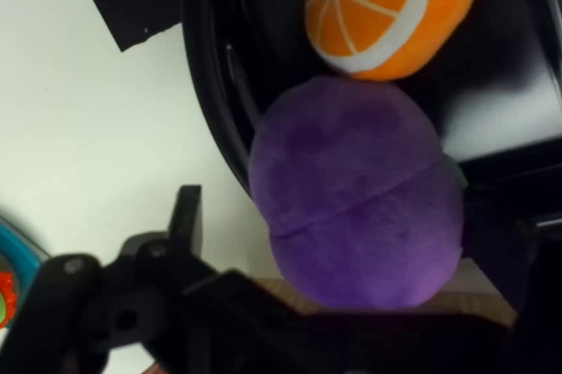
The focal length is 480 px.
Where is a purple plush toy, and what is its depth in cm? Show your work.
Position in the image: (354, 191)
Edge pixels: (251, 192), (463, 192)
Apparent size = 463 - 251 = 212 px
Actual size ~ 6.9 cm
Depth = focal length * actual size / apparent size = 480 * 6.9 / 212 = 15.6 cm
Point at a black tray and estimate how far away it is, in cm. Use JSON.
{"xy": [201, 44], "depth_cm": 18.4}
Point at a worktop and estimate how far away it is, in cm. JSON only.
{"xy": [31, 119], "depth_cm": 27.0}
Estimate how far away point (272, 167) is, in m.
0.159
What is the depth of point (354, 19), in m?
0.145
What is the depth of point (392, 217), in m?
0.144
